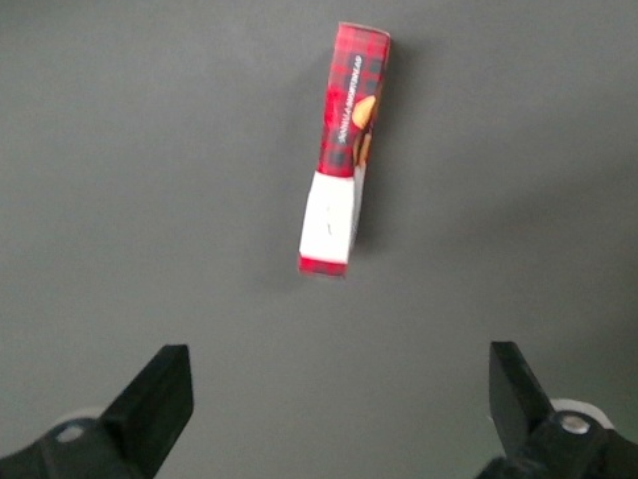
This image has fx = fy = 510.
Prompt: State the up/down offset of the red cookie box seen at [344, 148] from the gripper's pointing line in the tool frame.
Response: up: 38 millimetres

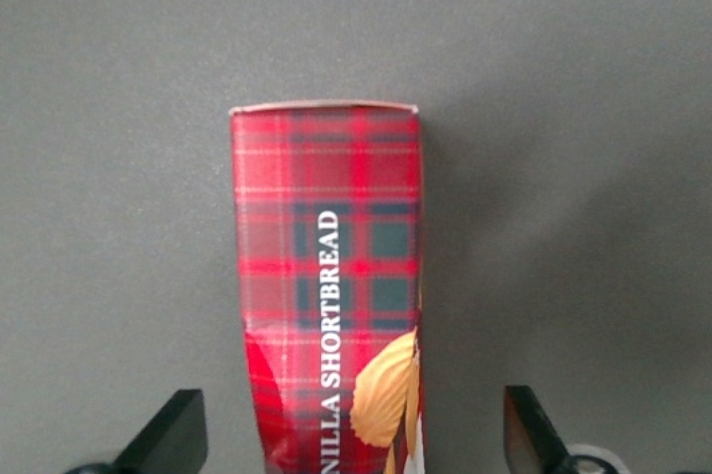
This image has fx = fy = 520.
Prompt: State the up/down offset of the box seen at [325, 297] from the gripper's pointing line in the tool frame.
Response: up: 44 millimetres

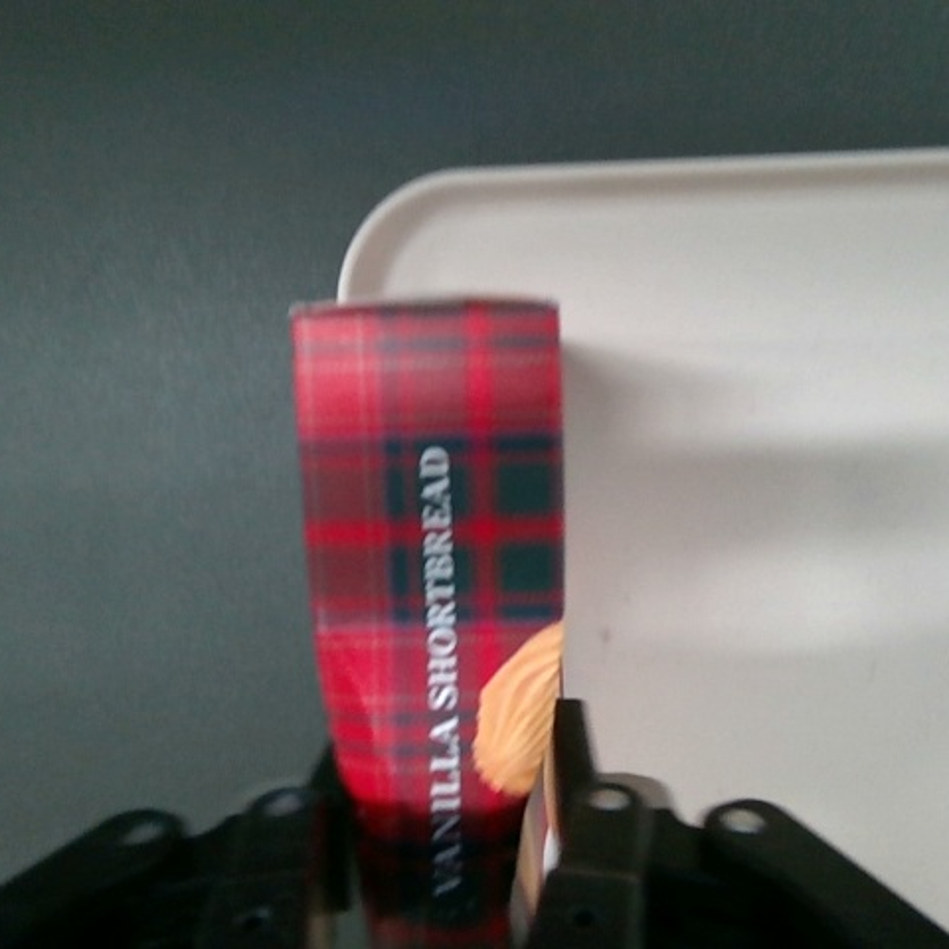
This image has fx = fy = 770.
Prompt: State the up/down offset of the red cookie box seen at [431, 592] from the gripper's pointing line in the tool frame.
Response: up: 44 millimetres

